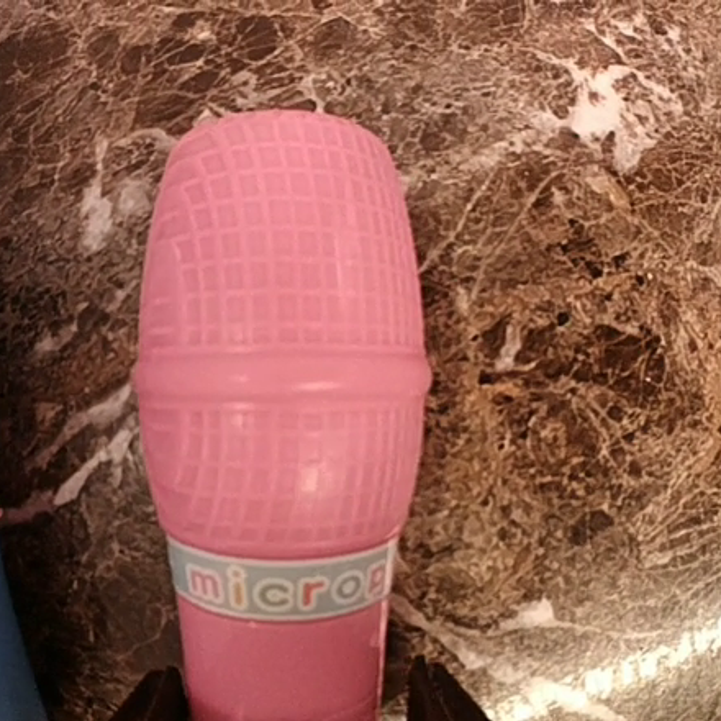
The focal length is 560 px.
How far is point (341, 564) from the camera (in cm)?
7.0
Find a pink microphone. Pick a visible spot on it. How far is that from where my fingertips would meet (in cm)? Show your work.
Where the fingertips would meet: at (296, 693), depth ≈ 9.2 cm
Pink microphone: at (284, 377), depth ≈ 6.6 cm
Ahead = object depth - fingertip depth = 6.6 - 9.2 = -2.6 cm
Right of the fingertips ≈ -0.2 cm
Down from the fingertips ≈ -5.6 cm
Total distance = √(ahead² + right² + down²) = √((-2.6)² + (-0.2)² + (-5.6)²) = 6.2 cm
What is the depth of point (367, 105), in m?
0.11
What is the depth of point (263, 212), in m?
0.07
